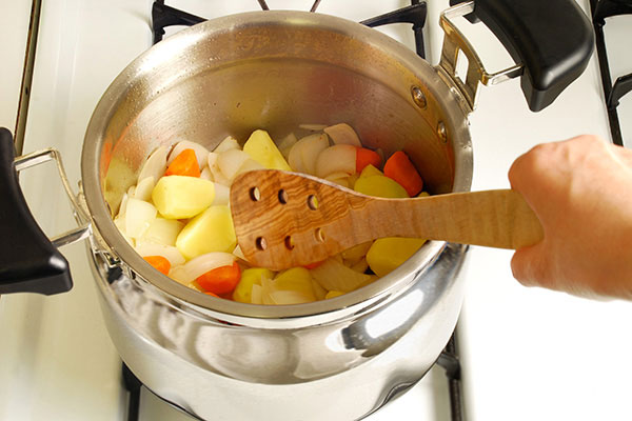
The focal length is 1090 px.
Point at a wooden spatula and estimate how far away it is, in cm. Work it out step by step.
Pixel: (359, 218)
Edges: (233, 216), (538, 222)
Span in the image = √((538 − 233)² + (222 − 216)²) = 305 px
Real span ≈ 17.1 cm
Distance from the camera = focal length × real span ÷ span in the image = 1090 × 17.1 ÷ 305 = 61.1 cm
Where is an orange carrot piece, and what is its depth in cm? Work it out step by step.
Pixel: (220, 279)
Edges: (200, 285), (240, 274)
Span in the image = √((240 − 200)² + (285 − 274)²) = 41 px
Real span ≈ 2.6 cm
Distance from the camera = focal length × real span ÷ span in the image = 1090 × 2.6 ÷ 41 = 69.1 cm
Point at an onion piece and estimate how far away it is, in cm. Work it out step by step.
Pixel: (200, 266)
Edges: (171, 277), (232, 255)
Span in the image = √((232 − 171)² + (277 − 255)²) = 65 px
Real span ≈ 4.0 cm
Distance from the camera = focal length × real span ÷ span in the image = 1090 × 4.0 ÷ 65 = 67.1 cm
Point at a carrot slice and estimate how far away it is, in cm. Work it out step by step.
Pixel: (403, 173)
Edges: (391, 155), (418, 192)
Span in the image = √((418 − 391)² + (192 − 155)²) = 46 px
Real span ≈ 3.0 cm
Distance from the camera = focal length × real span ÷ span in the image = 1090 × 3.0 ÷ 46 = 71.1 cm
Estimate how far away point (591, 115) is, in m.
0.766
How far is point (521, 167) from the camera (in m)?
0.542
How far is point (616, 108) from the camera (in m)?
0.773
